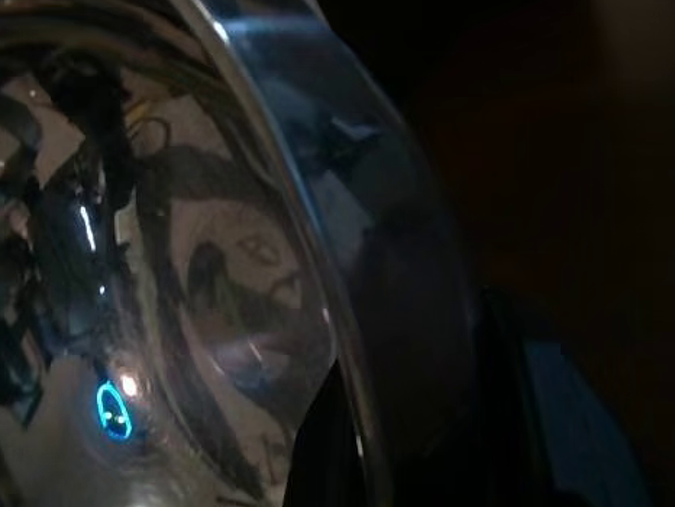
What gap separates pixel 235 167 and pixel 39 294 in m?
0.084

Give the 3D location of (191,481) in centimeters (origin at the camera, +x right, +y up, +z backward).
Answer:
(-4.1, -6.5, -17.2)

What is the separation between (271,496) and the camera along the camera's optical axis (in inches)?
6.27

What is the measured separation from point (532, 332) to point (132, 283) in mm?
123

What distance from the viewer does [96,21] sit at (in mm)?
128

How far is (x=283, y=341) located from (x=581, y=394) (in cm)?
8.4

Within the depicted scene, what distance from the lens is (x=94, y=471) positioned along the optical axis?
18.1 centimetres

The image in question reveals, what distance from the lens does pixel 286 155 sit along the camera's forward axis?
0.202 ft

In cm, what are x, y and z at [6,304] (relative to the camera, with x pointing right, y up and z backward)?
(-9.7, -1.5, -18.0)

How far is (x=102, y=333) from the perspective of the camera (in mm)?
176

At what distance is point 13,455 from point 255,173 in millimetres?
124

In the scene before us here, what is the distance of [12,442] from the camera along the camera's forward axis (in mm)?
185

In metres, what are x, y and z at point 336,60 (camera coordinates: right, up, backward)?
(0.000, 0.025, -0.077)

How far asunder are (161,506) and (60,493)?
3.3cm

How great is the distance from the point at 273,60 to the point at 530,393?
0.049 metres

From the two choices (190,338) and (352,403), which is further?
(190,338)

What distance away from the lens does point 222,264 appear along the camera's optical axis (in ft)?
0.480

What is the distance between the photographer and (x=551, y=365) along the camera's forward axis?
0.072 m

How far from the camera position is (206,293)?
0.504 feet

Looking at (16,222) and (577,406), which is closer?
(577,406)
